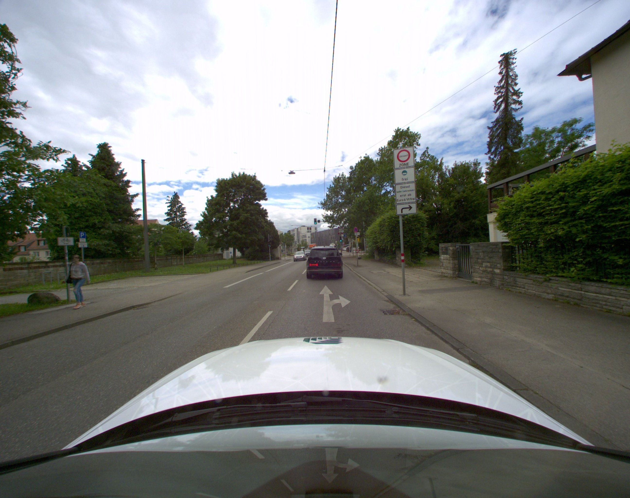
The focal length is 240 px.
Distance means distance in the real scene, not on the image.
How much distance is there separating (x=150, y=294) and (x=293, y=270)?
29.2ft

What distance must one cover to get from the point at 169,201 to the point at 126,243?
42.3 feet

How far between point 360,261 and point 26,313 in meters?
20.3

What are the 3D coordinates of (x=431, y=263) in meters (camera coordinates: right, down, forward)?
(8.11, 1.13, 17.07)

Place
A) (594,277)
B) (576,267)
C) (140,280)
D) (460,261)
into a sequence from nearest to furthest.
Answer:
1. (594,277)
2. (576,267)
3. (460,261)
4. (140,280)

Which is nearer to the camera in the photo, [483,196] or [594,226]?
[594,226]

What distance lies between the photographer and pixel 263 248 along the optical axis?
4104 centimetres

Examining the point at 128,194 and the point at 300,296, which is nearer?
the point at 300,296

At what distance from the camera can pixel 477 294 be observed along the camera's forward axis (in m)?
6.50

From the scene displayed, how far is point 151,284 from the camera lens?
45.9ft

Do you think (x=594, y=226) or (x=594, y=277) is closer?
(x=594, y=226)

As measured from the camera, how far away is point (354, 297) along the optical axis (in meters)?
7.52

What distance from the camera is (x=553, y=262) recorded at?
18.3 ft

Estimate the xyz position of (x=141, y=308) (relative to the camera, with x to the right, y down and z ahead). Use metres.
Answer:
(-5.86, 1.99, 7.77)

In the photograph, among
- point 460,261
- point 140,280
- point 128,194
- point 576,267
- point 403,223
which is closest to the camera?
point 576,267

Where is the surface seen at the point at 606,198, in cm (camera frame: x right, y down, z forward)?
(498, -84, 410)

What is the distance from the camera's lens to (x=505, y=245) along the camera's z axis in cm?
691

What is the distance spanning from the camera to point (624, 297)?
4170mm

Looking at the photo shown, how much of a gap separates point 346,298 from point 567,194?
5501 millimetres

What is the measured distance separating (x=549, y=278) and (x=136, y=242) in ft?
88.4

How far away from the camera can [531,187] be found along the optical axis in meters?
5.48

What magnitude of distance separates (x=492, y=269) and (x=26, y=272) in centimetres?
2359

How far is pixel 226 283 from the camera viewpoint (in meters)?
12.9
